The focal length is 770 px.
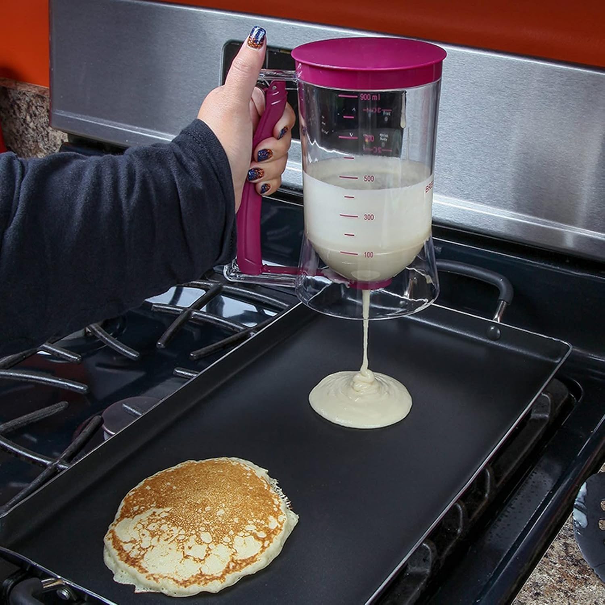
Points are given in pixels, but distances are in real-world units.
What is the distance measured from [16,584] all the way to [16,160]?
348 mm

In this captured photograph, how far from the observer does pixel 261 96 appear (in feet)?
2.52

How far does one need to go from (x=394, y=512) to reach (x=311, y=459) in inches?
4.1

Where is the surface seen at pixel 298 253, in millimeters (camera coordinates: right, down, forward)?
(-6, -66, 1041)

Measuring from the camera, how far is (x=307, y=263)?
82 cm

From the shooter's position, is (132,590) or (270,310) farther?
(270,310)

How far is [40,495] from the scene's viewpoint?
0.68m

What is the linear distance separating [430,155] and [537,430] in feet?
0.98

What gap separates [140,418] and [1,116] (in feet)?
2.74

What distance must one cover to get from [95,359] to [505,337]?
48 cm

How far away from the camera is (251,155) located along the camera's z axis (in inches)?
29.8

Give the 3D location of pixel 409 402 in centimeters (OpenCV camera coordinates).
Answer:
(11, 11, 82)

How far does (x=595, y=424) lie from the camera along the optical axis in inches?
30.3

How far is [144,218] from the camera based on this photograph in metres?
0.68

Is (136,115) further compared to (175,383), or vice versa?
(136,115)

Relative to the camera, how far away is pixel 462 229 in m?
0.90

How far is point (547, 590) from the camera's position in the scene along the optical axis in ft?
1.80

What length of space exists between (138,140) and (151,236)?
1.49 feet

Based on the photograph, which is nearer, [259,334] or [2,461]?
[2,461]

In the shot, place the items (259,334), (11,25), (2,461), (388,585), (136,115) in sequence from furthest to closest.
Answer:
1. (11,25)
2. (136,115)
3. (259,334)
4. (2,461)
5. (388,585)

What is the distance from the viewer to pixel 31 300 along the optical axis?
2.12ft

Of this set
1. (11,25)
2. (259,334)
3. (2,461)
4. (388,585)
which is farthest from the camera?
(11,25)

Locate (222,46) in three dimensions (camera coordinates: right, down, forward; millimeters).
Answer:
(-101, -326, 983)
